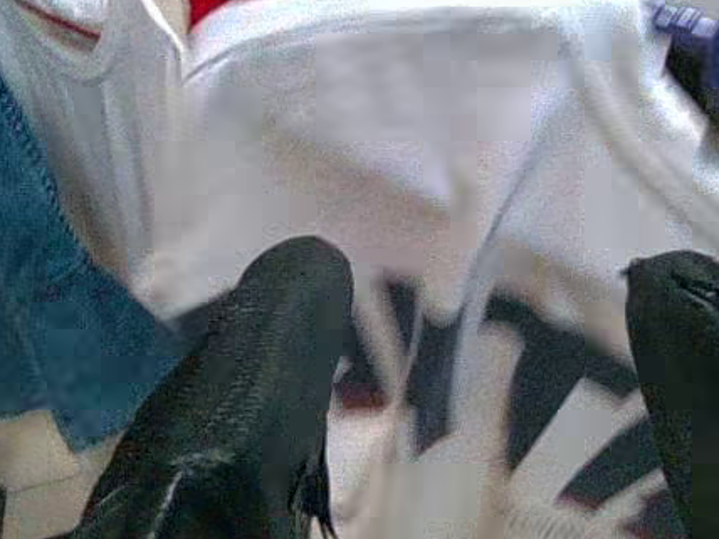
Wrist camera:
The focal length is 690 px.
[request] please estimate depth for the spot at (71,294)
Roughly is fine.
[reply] 0.50 metres
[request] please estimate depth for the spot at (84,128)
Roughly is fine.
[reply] 0.55 metres
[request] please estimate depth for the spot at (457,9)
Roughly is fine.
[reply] 0.17 metres
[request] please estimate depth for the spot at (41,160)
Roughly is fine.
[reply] 0.45 metres
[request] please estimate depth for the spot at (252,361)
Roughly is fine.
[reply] 0.07 metres
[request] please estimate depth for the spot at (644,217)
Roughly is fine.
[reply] 0.18 metres
